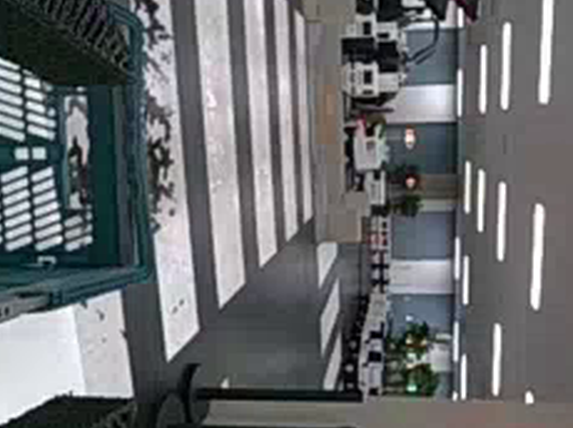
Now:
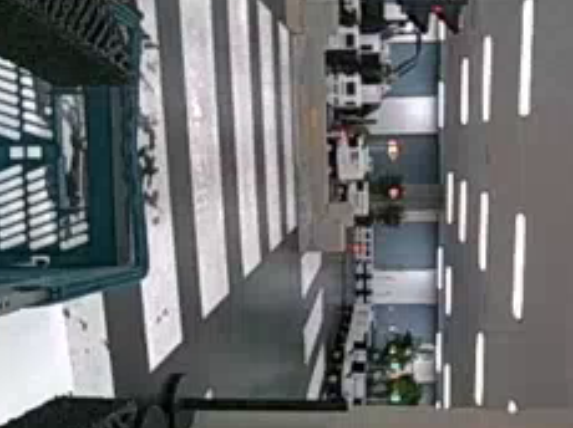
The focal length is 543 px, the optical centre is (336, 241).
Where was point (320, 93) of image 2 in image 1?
[336, 82]
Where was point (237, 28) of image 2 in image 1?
[253, 18]
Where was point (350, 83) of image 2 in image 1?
[367, 71]
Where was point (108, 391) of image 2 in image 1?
[125, 381]
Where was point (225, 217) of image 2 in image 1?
[241, 207]
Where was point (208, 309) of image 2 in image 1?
[224, 299]
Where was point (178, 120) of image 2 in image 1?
[193, 111]
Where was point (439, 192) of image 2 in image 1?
[457, 182]
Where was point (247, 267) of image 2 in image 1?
[263, 257]
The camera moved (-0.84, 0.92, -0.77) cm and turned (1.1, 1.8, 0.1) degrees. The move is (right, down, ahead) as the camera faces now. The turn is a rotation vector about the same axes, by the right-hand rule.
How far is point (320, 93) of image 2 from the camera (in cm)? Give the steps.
In image 1: (336, 82)
Lens distortion: small
Corrected for the turn = (336, 82) rotated by (-1.1, -1.8, -0.1) degrees = (319, 93)
Parallax in x = 319 - 320 = -1 px, too small to triangulate
Depth ~ 741.2 cm
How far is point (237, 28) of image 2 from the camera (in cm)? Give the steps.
In image 1: (253, 18)
Lens distortion: small
Corrected for the turn = (253, 18) rotated by (-1.1, -1.8, -0.1) degrees = (236, 29)
Parallax in x = 236 - 237 = -1 px, too small to triangulate
Depth ~ 397.7 cm
